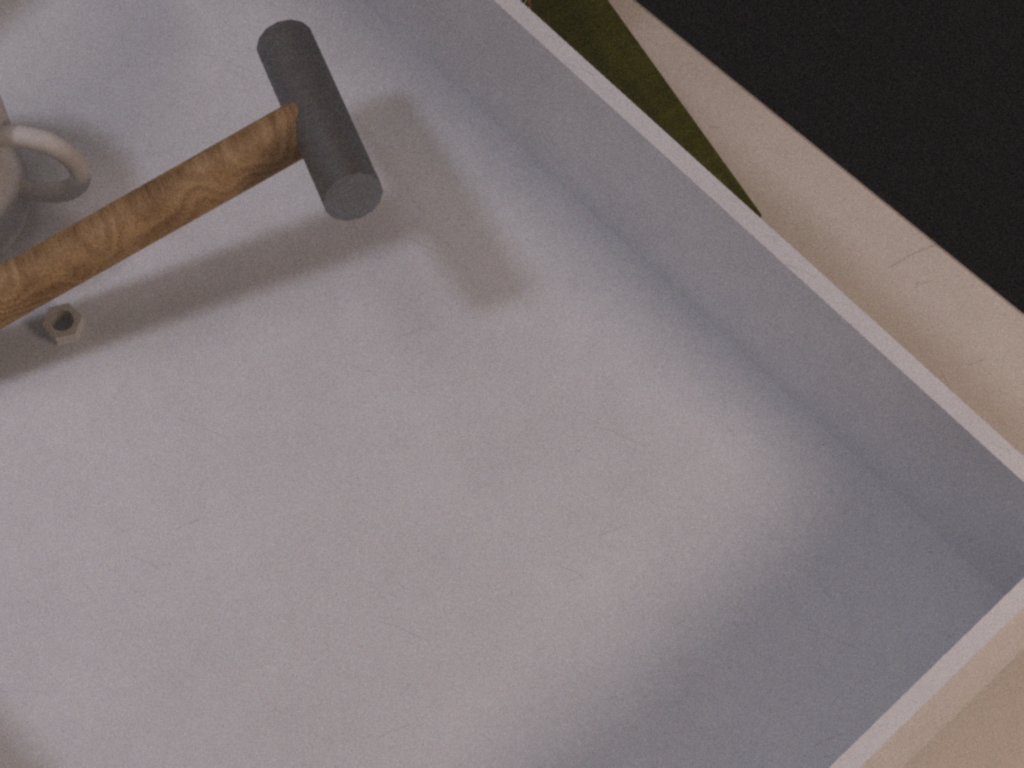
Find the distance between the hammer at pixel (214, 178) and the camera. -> approximately 1.25 m
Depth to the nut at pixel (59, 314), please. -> approximately 1.31 m
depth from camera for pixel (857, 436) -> approximately 1.26 m
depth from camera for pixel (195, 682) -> approximately 1.24 m
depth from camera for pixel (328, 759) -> approximately 1.23 m
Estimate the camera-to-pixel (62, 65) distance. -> approximately 1.36 m
